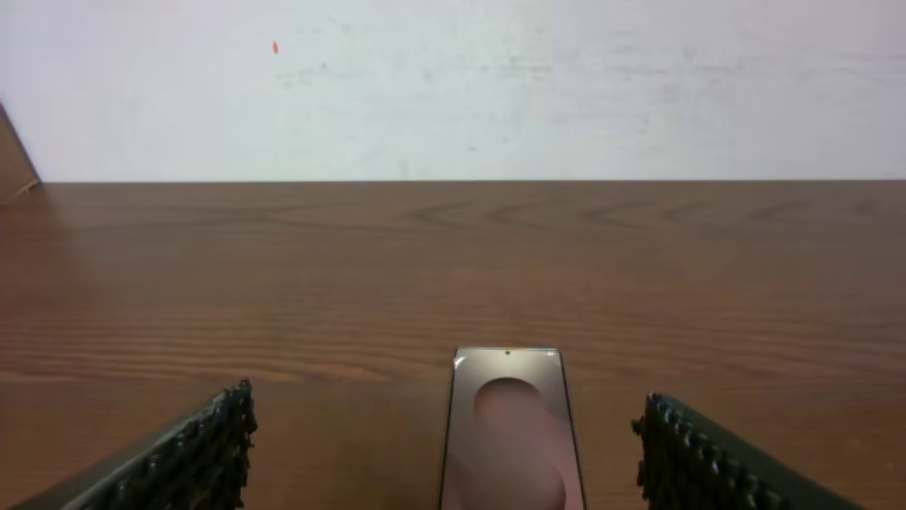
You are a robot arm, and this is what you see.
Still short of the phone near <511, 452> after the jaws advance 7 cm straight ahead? Yes
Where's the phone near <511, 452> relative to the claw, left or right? right
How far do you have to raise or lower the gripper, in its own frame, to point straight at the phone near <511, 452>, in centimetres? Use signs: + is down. 15.3
